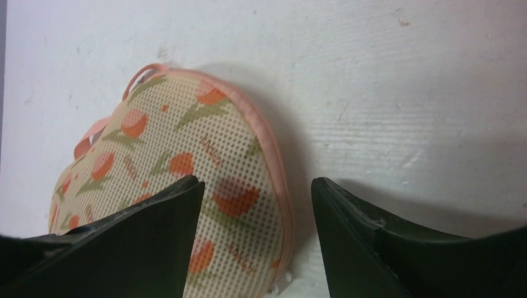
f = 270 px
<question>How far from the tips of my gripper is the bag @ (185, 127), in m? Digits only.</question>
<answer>0.062</answer>
